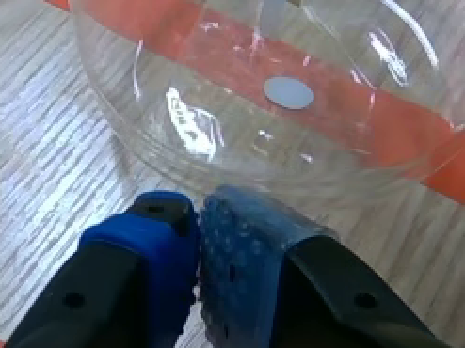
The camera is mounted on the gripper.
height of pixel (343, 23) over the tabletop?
Its height is 0.0 inches.
